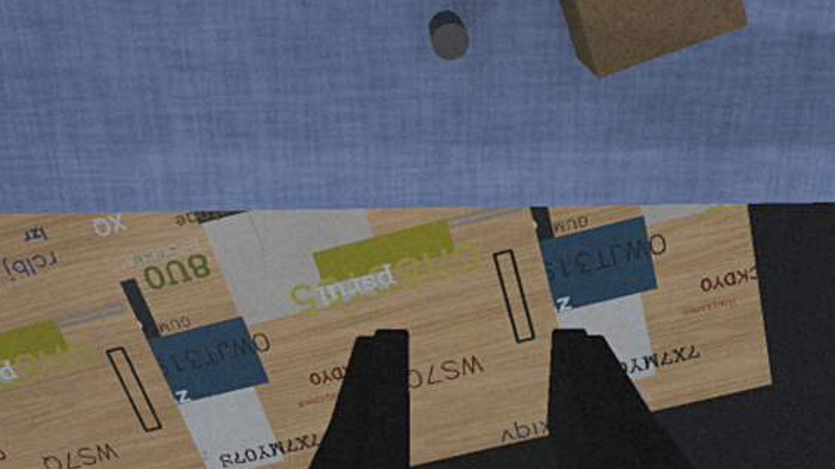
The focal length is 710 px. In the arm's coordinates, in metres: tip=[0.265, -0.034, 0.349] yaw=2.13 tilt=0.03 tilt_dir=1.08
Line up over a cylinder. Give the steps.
Cylinder: pixel (449, 36)
Spot straight below the gripper: (421, 19)
Error right in the picture ≈ 0.014 m
Error up in the picture ≈ -0.003 m
Picture right, in the arm's axes = (cos(yaw), sin(yaw)) = (cos(2.13), sin(2.13)) = (-0.531, 0.848)
Picture up, in the arm's axes = (-sin(yaw), cos(yaw)) = (-0.848, -0.531)
Move = error right * picture right + error up * picture up = 0.014 * (-0.531, 0.848) + (-0.003) * (-0.848, -0.531) = (-0.005, 0.013) m
Goal = tip + move = (0.265, -0.034) + (-0.005, 0.013) = (0.260, -0.021) m
Distance to move = sqrt((-0.005)^2 + 0.013^2) = 0.014 m
Already lined up (within 0.02 m)? 0.014 < 0.02, so yes
